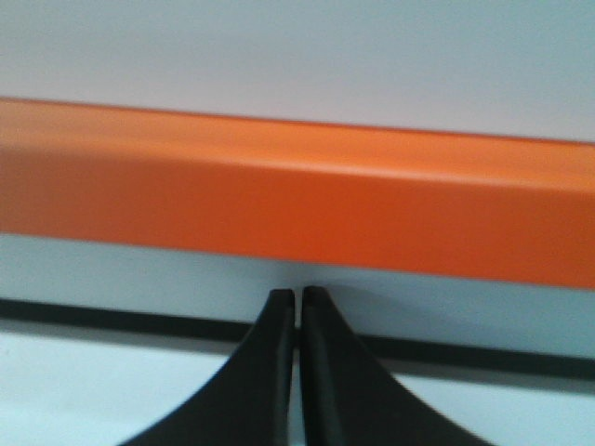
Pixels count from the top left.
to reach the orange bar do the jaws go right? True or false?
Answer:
True
